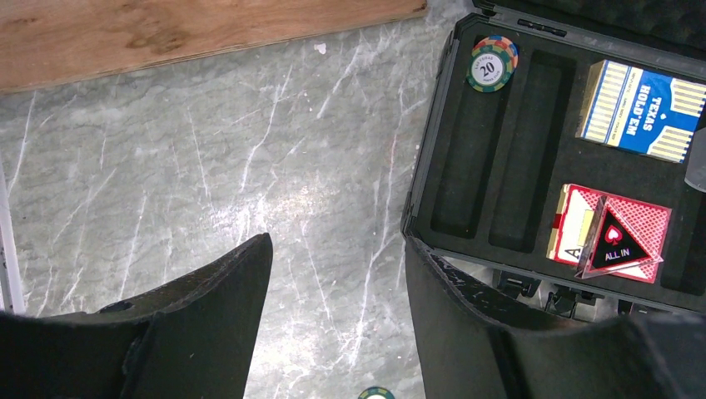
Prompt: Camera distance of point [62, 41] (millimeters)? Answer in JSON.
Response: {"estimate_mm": 334}

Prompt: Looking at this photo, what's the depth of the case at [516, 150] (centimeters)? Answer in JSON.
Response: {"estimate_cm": 32.6}

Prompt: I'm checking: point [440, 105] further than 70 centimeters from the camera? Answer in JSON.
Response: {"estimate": false}

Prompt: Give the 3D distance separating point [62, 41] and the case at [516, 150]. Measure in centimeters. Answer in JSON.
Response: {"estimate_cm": 43.5}

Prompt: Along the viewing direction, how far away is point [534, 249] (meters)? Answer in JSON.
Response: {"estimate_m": 0.305}

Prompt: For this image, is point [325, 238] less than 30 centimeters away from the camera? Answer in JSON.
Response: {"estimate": false}

